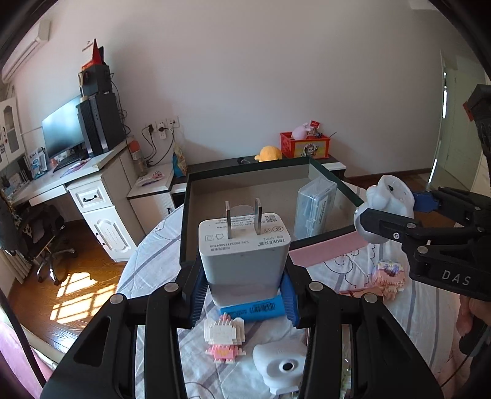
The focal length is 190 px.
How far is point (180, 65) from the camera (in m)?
0.990
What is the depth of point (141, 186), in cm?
110.2
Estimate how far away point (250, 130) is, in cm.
133.9
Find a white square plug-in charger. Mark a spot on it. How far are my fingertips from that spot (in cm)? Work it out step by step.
Where the fingertips would meet: pixel (241, 251), depth ≈ 13.1 cm
White square plug-in charger: pixel (244, 245), depth ≈ 7.6 cm
Forward = object depth − fingertip depth = 7.6 − 13.1 = -5.5 cm
Right of the fingertips ≈ 0.1 cm
Down from the fingertips ≈ -1.7 cm
Distance = √(forward² + right² + down²) = √((-5.5)² + 0.1² + (-1.7)²) = 5.8 cm
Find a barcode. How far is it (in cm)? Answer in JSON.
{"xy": [256, 310], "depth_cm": 18.9}
